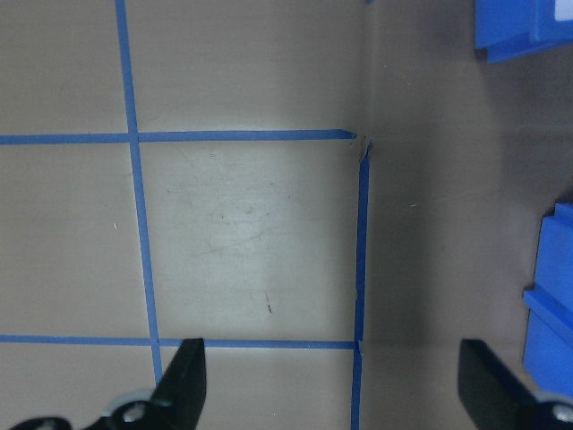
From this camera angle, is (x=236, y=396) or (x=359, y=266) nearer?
(x=359, y=266)

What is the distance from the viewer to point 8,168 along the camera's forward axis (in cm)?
45.8

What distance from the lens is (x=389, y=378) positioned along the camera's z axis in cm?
49.5

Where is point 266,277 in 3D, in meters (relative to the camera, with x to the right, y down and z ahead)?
(-0.027, 0.070, 0.472)

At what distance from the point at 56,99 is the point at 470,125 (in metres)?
0.427

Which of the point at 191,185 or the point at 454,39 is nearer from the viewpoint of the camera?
the point at 454,39

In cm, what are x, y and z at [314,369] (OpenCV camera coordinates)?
(2.9, 18.5, 49.8)

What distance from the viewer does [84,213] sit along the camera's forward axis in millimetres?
465

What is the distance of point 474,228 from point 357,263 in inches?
5.10

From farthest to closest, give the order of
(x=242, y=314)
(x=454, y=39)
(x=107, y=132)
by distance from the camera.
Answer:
(x=242, y=314)
(x=107, y=132)
(x=454, y=39)

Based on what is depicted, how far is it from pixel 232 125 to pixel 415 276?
258 mm

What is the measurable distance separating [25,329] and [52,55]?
12.84 inches

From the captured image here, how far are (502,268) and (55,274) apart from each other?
510 mm

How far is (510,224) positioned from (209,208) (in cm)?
32.3

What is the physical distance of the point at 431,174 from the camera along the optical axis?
43.0cm

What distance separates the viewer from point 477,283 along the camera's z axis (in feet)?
1.500

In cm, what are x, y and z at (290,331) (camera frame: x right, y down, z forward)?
(0.0, 13.7, 48.7)

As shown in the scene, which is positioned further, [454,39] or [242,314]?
[242,314]

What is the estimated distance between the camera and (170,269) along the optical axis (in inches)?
18.75

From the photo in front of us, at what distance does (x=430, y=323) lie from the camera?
47.3cm

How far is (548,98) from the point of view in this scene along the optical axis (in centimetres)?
40.4

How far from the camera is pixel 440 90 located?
0.408m

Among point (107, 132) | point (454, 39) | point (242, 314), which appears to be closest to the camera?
point (454, 39)
